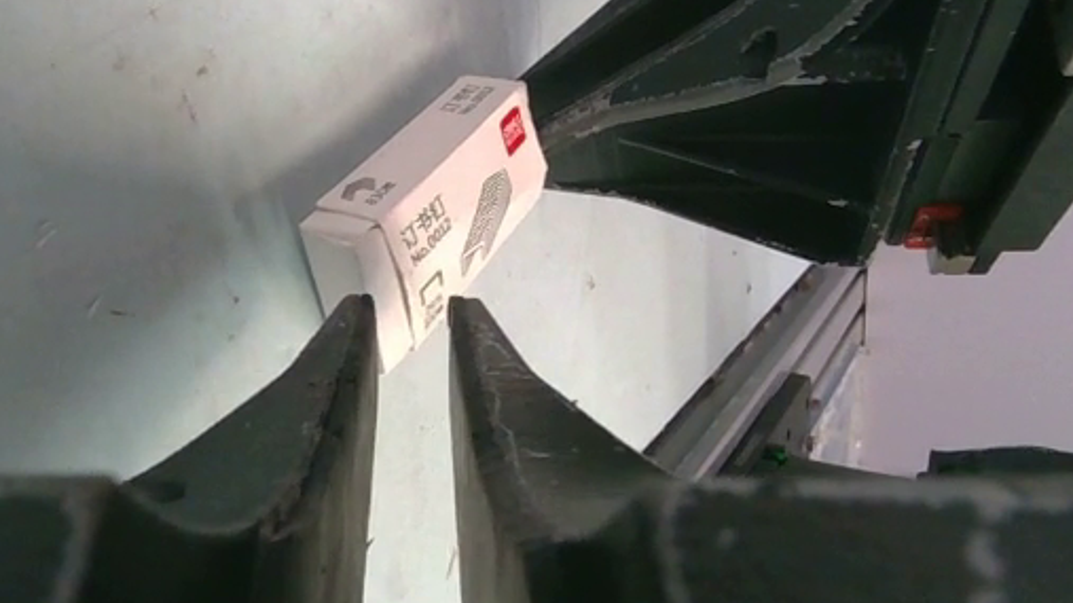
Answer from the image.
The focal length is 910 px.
Query: How wide should I open the fingers to get around the small white box at (405,229)? Reply in plain English.
Result: The span of the small white box at (405,229) from edge to edge is 30 millimetres.
Query: How much distance separates the camera from the small white box at (405,229)? Reply in plain English.
Result: The depth of the small white box at (405,229) is 158 millimetres.
